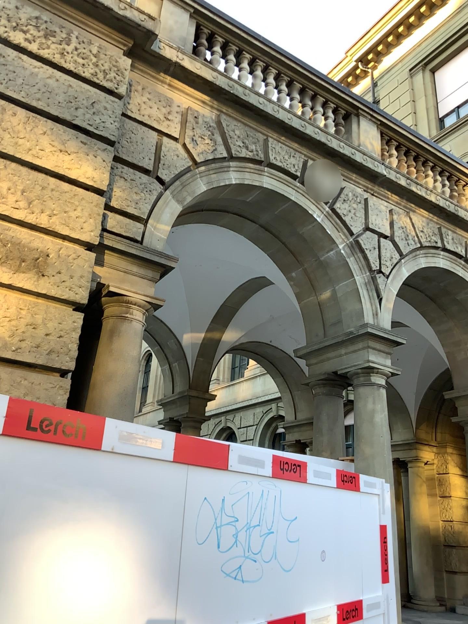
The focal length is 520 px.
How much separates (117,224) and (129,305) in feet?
2.25

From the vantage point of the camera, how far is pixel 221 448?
3.07 meters

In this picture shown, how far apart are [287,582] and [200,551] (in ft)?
3.26

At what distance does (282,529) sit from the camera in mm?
3523

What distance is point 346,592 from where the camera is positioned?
165 inches

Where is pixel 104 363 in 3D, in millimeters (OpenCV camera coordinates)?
(-1035, 466, 4180)

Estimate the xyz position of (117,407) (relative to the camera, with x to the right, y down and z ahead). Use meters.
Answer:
(-0.91, 0.80, 4.08)

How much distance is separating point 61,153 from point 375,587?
15.4 feet

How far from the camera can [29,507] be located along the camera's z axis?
2.03 meters

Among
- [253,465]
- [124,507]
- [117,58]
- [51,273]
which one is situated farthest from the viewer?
[117,58]

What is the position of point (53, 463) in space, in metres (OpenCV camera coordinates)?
(-0.75, 0.66, 2.16)

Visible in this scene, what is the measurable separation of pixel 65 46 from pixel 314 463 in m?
4.05

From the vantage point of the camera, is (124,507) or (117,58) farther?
(117,58)

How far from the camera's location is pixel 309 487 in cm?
391

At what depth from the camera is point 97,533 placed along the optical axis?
2279 millimetres

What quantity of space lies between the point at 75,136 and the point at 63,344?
5.80 ft

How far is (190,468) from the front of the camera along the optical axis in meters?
2.88

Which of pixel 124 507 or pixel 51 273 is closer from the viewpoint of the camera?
pixel 124 507

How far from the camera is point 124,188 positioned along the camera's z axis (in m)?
4.56

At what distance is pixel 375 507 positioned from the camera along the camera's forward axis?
4.90 m

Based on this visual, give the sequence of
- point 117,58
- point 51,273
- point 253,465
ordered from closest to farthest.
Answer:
1. point 253,465
2. point 51,273
3. point 117,58

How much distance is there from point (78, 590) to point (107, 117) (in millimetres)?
3757

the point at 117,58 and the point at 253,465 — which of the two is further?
the point at 117,58
